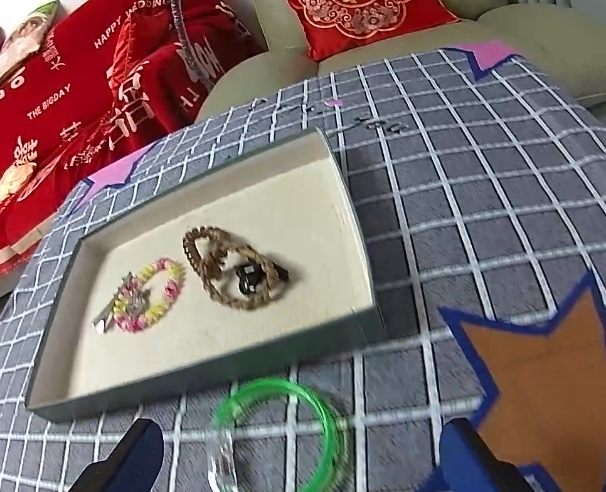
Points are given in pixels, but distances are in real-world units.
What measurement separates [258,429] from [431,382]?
0.099 m

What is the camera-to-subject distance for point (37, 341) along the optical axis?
0.350m

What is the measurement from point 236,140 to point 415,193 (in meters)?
0.253

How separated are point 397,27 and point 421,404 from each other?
95.4 centimetres

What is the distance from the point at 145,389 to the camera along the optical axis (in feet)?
0.712

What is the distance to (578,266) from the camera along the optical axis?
0.195 m

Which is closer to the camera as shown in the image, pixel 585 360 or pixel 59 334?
pixel 585 360

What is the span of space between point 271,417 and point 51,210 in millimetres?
1278

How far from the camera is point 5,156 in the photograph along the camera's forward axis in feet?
5.083

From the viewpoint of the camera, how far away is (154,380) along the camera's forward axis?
0.688ft

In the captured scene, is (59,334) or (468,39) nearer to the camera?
(59,334)

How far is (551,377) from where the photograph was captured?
0.520ft

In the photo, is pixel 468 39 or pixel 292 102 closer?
pixel 292 102

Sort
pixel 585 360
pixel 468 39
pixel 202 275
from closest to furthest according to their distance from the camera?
pixel 585 360 < pixel 202 275 < pixel 468 39

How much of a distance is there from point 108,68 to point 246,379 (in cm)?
161.8

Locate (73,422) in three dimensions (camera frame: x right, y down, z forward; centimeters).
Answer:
(-19.0, 13.5, 25.0)

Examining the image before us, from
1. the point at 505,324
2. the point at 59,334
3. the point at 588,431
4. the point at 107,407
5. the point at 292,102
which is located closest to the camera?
the point at 588,431

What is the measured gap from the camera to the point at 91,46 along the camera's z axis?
1.310 m

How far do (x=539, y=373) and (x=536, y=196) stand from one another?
0.139m

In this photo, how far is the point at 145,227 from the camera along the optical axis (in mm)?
386

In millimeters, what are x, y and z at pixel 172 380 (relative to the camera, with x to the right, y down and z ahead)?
(-79, 79, 213)

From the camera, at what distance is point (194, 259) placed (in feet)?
0.972

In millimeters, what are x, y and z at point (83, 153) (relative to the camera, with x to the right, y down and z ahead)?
(-686, -326, 1065)
